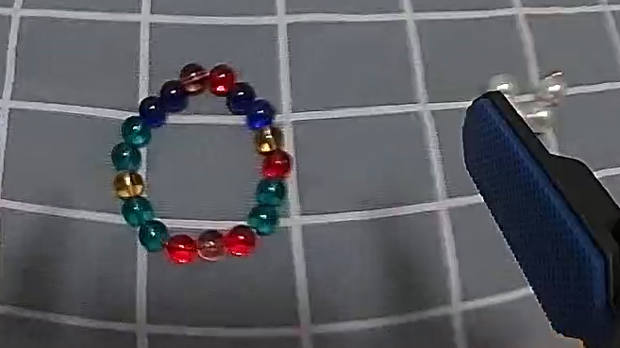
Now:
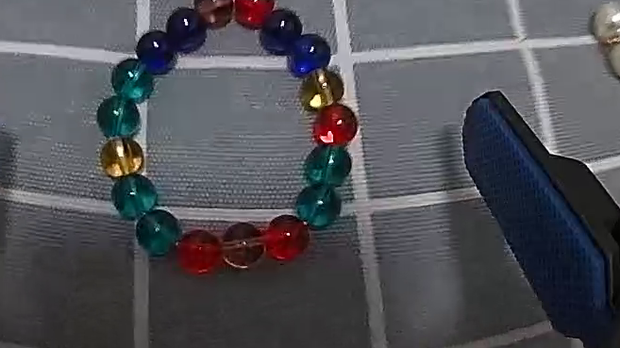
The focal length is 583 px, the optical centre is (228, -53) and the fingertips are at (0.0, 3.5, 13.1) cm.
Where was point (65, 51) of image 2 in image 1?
[88, 110]
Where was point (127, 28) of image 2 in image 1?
[132, 95]
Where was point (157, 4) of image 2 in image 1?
[153, 77]
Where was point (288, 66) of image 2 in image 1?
[246, 122]
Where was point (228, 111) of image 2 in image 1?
[203, 153]
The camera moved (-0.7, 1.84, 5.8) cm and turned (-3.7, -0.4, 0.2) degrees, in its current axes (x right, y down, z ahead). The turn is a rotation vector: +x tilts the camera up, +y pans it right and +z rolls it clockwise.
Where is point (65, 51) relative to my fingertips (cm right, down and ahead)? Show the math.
Match in image 1: (88, 110)
Lens distortion: too large to triangulate
Estimated depth ~ 13.7 cm
Right of the camera ~ -4.0 cm
Down from the camera ~ 2.5 cm
From the fingertips = (right, down, depth) - fingertips = (-4.0, 2.5, 13.7) - (0.0, 3.5, 13.1) = (-4.0, -1.0, 0.6) cm
If I closed now, would that point be between the fingertips? maybe
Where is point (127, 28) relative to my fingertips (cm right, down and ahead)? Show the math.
Match in image 1: (132, 95)
Lens distortion: too large to triangulate
Estimated depth ~ 14.1 cm
Right of the camera = (x - centre x) * depth / focal length = (127 - 228) * 14.1 / 583 = -2.4 cm
Down from the camera = (y - centre y) * depth / focal length = (28 - (-53)) * 14.1 / 583 = 2.0 cm
From the fingertips = (right, down, depth) - fingertips = (-2.4, 2.0, 14.1) - (0.0, 3.5, 13.1) = (-2.4, -1.5, 1.0) cm
If I closed now, would that point be between the fingertips? maybe
